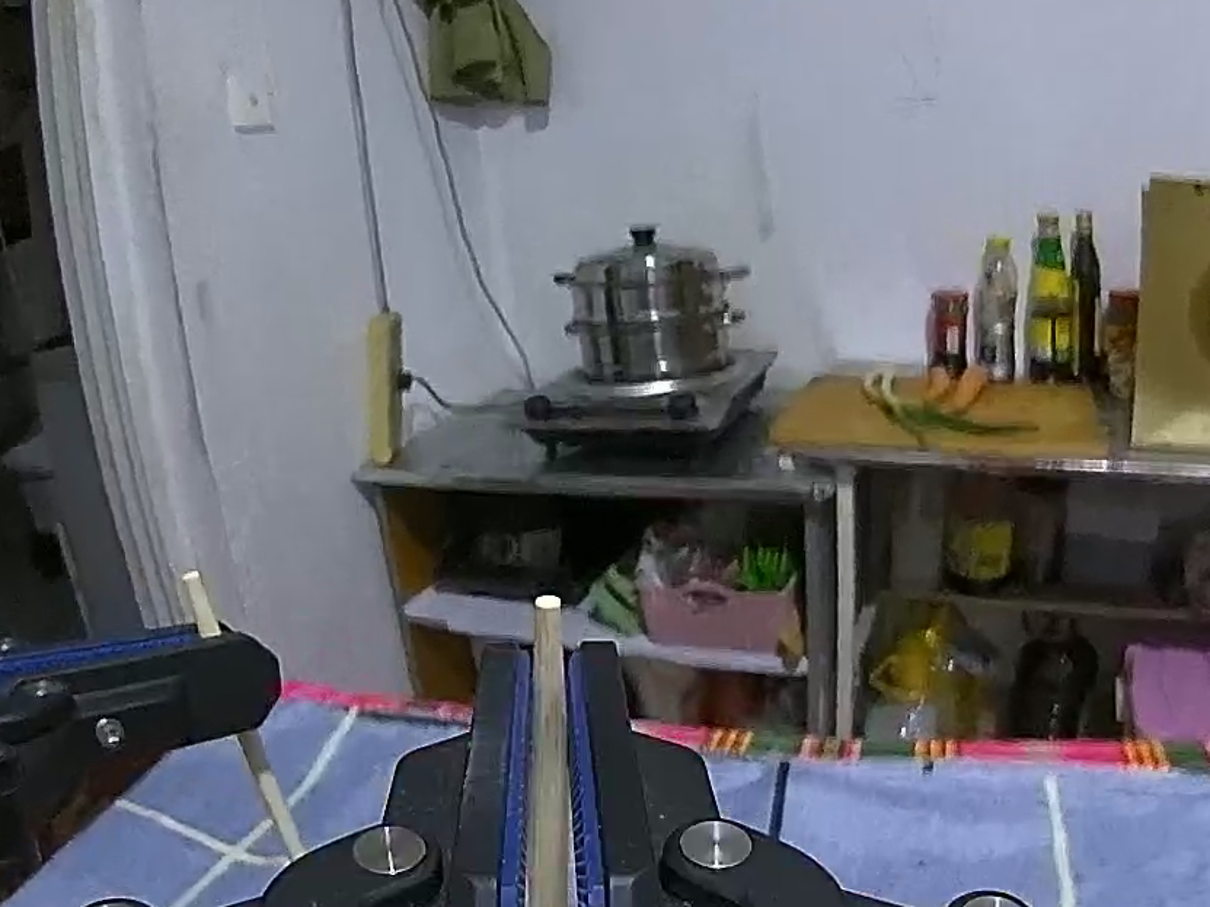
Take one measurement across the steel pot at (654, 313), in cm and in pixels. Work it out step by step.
Actual span ≈ 23.5 cm
Opposite edges: (572, 304), (727, 304)
Apparent span = 727 - 572 = 155 px
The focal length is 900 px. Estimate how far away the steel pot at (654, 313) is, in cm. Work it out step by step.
Distance = focal length * actual span / apparent span = 900 * 23.5 / 155 = 136.5 cm
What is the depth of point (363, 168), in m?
1.401
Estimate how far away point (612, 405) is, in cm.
126.6
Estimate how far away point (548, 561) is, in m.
1.458
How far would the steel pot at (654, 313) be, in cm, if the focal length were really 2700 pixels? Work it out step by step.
Distance = focal length * actual span / apparent span = 2700 * 23.5 / 155 = 409.4 cm
